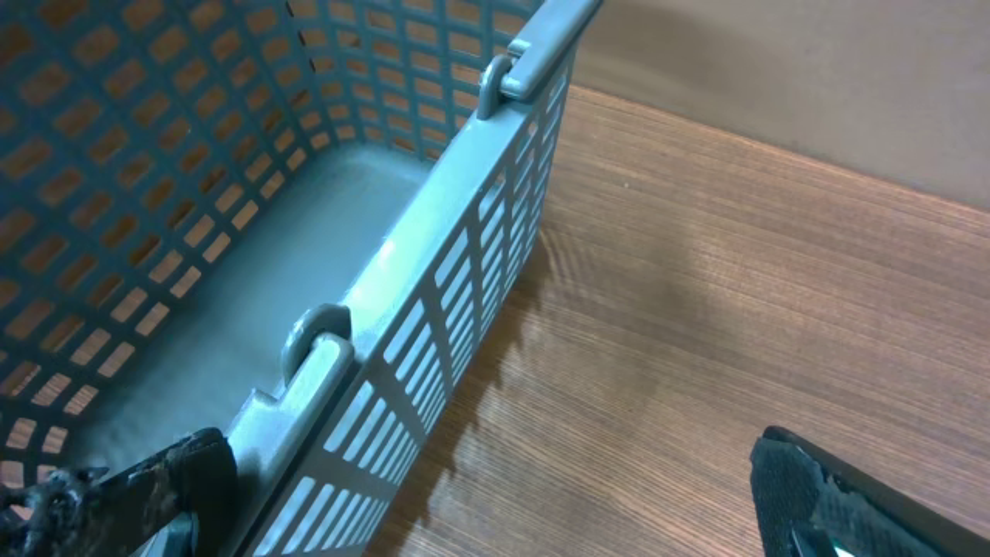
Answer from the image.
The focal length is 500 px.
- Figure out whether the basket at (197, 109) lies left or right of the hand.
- left
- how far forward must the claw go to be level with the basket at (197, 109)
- approximately 0.292 m
